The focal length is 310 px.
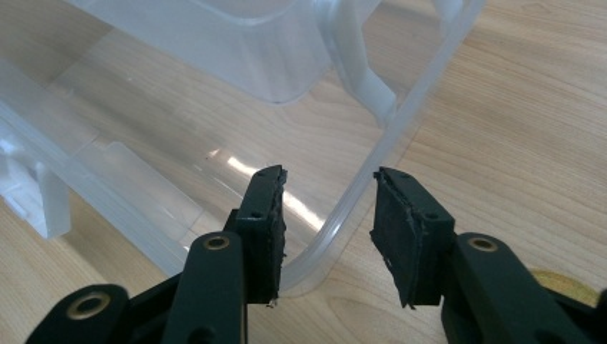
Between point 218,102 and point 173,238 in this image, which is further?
point 218,102

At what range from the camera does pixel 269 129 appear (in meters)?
0.23

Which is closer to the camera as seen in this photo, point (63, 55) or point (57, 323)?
point (57, 323)

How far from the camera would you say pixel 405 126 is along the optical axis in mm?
222

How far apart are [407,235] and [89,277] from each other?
8.39 inches

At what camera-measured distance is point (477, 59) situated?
0.24m

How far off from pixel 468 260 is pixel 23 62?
1.352ft

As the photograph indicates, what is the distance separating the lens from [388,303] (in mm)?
174

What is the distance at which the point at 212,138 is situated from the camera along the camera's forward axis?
237 mm

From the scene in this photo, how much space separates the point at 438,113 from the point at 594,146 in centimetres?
9.6

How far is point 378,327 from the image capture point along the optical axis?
170 mm

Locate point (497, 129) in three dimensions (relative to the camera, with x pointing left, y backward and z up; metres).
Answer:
(-0.133, -0.212, 0.029)

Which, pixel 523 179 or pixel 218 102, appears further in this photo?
pixel 218 102

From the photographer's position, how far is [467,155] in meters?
0.21

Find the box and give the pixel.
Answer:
[236, 43]

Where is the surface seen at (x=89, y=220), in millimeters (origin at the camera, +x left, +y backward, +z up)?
(152, -221, -34)

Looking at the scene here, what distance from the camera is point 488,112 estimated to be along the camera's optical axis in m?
0.22

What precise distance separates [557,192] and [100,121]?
0.34 meters
